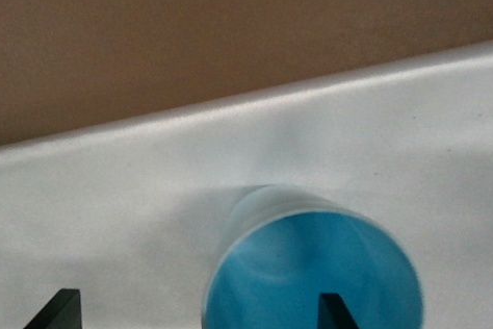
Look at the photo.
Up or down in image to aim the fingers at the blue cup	up
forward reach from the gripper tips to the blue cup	5 cm
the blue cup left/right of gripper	right
